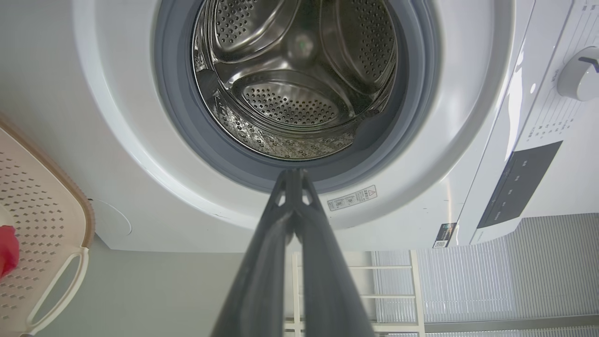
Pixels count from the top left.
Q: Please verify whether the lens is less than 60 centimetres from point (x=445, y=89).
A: yes
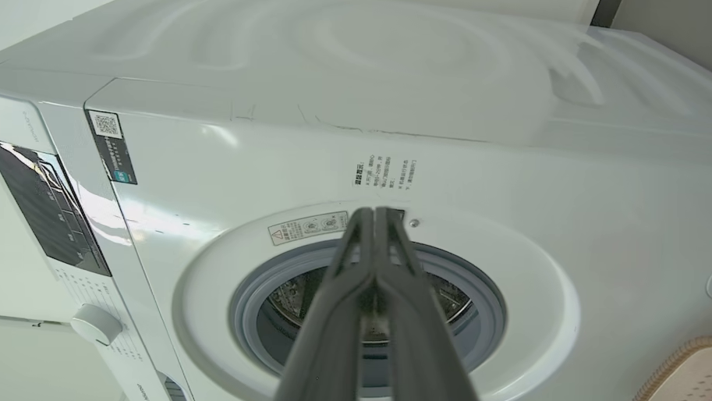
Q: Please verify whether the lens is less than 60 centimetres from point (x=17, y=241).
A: no
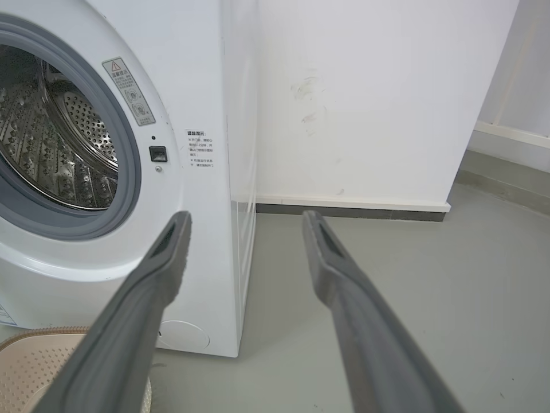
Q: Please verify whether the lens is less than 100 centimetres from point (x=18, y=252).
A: yes
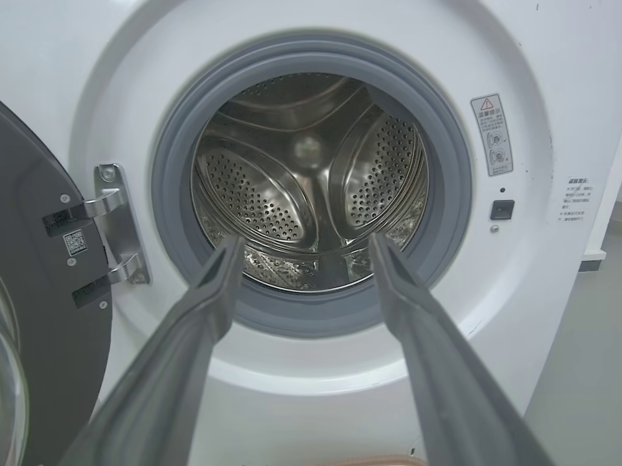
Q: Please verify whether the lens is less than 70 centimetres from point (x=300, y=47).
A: yes
